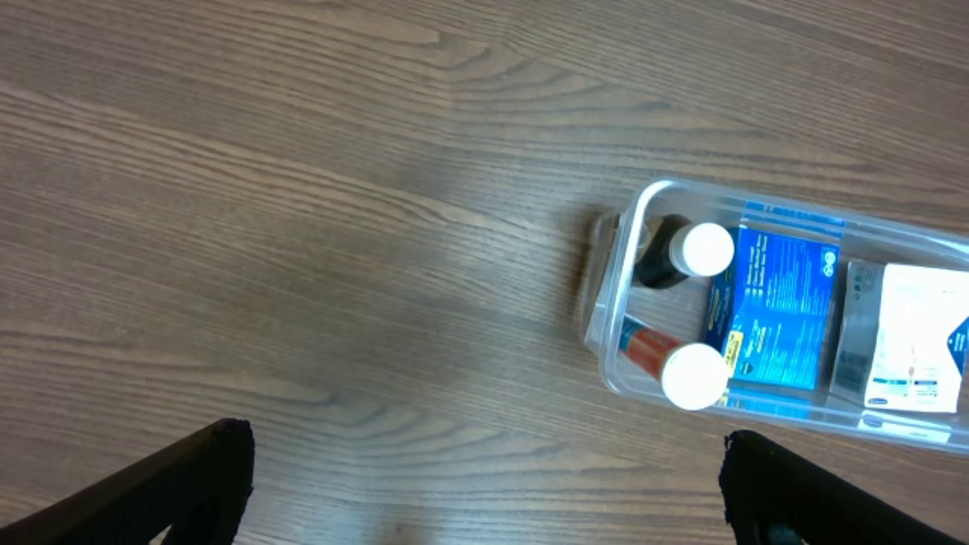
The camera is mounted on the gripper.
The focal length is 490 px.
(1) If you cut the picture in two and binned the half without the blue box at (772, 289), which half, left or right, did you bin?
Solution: Left.
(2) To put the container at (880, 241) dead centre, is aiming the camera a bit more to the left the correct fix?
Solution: No.
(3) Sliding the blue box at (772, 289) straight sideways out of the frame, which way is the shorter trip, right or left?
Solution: Right.
